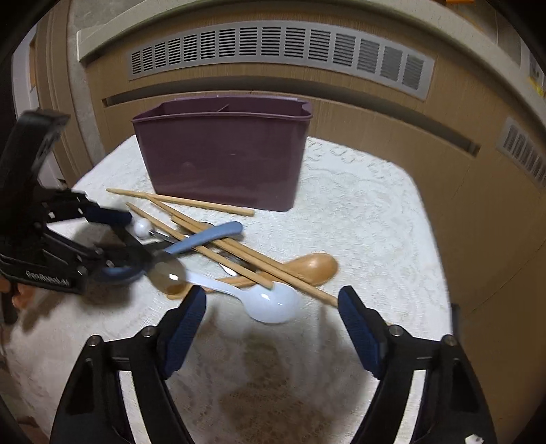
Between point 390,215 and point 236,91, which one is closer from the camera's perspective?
point 390,215

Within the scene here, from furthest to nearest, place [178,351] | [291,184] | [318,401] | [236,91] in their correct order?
1. [236,91]
2. [291,184]
3. [318,401]
4. [178,351]

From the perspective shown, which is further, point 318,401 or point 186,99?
point 186,99

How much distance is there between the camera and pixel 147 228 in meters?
0.187

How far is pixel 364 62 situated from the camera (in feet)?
0.705

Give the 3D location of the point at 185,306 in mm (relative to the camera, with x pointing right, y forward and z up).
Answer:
(-39, 85, -34)

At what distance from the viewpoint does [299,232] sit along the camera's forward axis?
208 mm

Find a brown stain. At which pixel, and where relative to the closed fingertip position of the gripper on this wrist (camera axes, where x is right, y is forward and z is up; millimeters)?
(259, 393), offset (-9, -18, -72)

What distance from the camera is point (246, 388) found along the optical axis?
113mm

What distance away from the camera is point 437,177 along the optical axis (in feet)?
0.982

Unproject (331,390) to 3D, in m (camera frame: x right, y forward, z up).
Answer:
(0.042, 0.112, -0.111)

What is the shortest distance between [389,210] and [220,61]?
0.357m

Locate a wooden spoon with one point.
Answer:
(314, 266)

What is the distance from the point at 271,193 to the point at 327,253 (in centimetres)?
8.2

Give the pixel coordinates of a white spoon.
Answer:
(270, 302)

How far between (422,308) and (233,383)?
0.177 meters

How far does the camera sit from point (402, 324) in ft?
0.473

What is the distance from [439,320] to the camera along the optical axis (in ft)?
0.468

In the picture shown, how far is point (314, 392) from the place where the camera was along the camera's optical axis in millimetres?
112

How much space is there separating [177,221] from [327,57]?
0.310 metres

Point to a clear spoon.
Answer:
[169,275]
